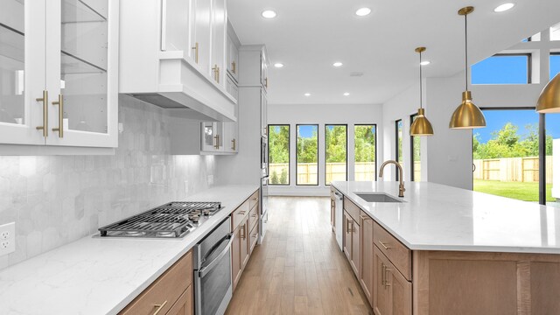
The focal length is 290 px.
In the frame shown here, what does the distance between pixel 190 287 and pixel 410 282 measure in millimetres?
1089

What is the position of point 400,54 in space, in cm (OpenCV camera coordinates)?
(181, -154, 432)

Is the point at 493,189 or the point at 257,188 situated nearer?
the point at 257,188

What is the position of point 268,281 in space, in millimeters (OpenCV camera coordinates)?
(-116, 1217, 2824)

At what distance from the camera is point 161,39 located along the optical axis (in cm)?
137

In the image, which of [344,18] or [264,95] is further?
[264,95]

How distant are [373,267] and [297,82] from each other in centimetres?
455

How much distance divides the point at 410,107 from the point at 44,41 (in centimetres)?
653

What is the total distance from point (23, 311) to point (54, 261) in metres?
0.41

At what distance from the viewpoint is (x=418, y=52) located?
13.7 ft

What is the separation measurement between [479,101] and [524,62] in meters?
1.19

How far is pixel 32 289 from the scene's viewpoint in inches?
35.7

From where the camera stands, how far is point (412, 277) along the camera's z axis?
142cm

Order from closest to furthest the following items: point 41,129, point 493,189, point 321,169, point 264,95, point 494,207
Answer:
1. point 41,129
2. point 494,207
3. point 264,95
4. point 493,189
5. point 321,169

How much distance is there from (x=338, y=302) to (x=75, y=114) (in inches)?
91.2

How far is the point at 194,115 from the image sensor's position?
228 cm

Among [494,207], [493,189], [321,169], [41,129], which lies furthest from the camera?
[321,169]

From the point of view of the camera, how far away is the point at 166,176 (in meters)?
2.38

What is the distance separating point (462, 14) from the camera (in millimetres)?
3062

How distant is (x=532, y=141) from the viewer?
549 centimetres

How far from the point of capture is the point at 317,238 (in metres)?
4.24

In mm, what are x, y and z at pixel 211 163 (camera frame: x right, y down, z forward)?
(-865, 72, 3619)

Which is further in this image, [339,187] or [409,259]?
[339,187]
